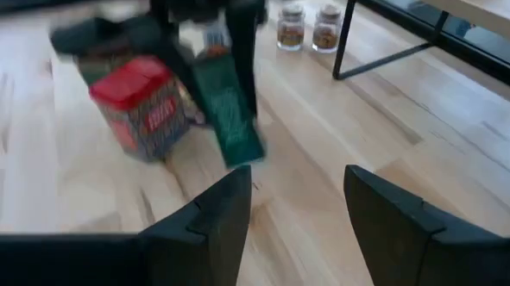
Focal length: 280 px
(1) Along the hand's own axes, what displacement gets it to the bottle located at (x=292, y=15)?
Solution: 1.3cm to the right, 6.7cm up, 33.7cm forward
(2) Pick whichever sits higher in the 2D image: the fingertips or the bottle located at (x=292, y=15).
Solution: The bottle located at (x=292, y=15)
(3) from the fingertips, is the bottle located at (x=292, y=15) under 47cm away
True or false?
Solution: True
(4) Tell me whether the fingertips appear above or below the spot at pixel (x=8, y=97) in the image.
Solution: Below
